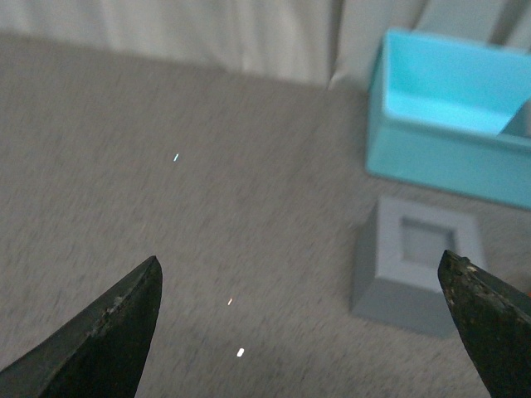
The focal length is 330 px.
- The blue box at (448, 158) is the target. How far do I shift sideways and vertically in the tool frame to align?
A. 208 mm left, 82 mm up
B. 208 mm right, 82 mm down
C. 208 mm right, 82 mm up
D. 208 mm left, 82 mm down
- B. 208 mm right, 82 mm down
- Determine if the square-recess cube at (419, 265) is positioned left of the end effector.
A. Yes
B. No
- B. No
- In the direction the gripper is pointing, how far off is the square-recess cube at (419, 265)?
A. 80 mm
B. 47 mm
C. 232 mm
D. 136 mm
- D. 136 mm
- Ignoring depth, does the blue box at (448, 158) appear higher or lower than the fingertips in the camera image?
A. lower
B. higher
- B. higher
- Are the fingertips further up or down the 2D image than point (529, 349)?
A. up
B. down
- A. up
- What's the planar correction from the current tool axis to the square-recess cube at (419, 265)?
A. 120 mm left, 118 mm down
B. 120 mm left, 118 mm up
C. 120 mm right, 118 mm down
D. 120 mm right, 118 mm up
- C. 120 mm right, 118 mm down
